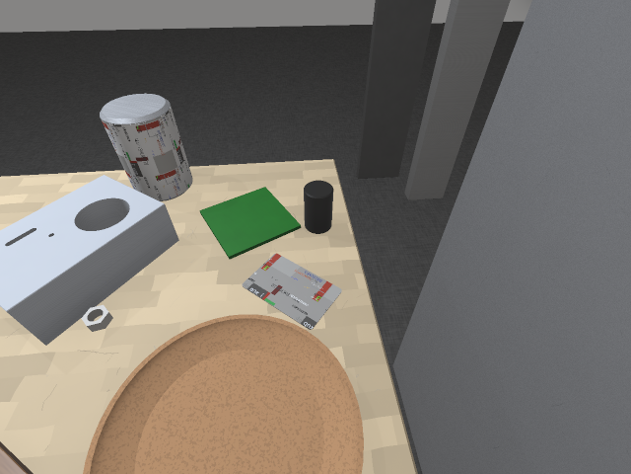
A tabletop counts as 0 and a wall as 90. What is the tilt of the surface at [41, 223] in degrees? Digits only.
1
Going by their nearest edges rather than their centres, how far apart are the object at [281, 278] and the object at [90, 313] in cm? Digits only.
11.8
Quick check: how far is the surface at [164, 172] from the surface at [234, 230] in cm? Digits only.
11.3
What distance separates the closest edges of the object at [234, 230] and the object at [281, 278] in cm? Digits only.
2.0
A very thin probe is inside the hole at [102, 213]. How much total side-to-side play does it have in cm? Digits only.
5.0
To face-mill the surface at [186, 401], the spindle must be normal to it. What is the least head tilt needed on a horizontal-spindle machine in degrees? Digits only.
90
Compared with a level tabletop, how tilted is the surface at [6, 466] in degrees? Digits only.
0
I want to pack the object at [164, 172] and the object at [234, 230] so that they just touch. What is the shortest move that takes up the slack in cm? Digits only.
4.6
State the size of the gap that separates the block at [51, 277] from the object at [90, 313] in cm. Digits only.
0.7
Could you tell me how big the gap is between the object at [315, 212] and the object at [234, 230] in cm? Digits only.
0.5
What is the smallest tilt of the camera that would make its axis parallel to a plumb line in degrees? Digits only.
45
